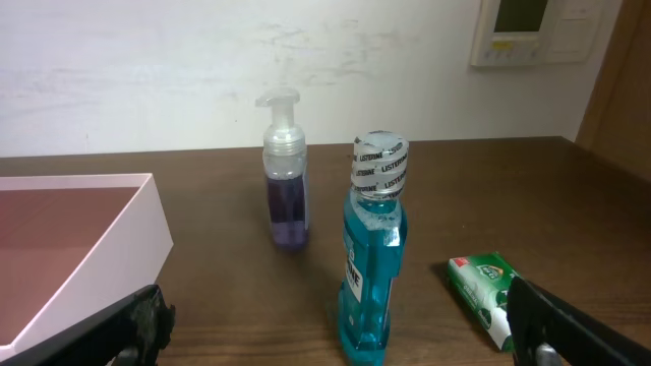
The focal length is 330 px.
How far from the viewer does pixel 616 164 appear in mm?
561

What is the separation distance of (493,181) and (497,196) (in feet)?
0.15

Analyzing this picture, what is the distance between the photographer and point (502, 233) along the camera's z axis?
394 millimetres

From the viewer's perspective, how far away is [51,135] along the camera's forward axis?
0.58 m

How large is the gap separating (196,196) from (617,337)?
47.0 centimetres

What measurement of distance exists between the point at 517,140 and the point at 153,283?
672mm

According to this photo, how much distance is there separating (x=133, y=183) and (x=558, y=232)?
48.3 cm

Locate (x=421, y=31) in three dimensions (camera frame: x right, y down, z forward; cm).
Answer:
(16.7, -25.5, 55.4)

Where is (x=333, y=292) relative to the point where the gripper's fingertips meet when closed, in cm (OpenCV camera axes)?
(1.0, 7.1, 22.1)

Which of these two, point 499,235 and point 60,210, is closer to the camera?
point 60,210

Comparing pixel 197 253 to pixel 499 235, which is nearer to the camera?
pixel 197 253

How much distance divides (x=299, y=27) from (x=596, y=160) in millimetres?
561

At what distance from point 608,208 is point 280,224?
438 mm

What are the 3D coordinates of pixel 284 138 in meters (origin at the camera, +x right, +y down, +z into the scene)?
(-0.036, -0.041, 0.315)

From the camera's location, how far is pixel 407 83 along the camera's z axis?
1.956 ft

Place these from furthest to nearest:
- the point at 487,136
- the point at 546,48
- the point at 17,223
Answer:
the point at 487,136
the point at 546,48
the point at 17,223

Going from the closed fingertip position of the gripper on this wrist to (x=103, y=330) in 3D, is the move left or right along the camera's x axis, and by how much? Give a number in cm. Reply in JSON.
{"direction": "left", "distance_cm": 4.5}

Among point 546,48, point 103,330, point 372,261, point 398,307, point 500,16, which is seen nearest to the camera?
point 103,330

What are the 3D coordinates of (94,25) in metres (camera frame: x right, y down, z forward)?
(-0.353, -0.241, 0.505)

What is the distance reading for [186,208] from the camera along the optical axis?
443 millimetres

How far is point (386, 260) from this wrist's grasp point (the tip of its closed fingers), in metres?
0.10

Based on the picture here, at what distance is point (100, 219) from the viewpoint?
35.0cm

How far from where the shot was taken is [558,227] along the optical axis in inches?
15.94

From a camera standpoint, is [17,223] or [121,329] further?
[17,223]

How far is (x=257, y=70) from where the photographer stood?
22.07 inches

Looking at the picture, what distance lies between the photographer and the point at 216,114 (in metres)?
0.59

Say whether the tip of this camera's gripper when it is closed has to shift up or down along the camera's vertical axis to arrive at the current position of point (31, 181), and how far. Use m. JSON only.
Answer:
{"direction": "up", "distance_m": 0.035}
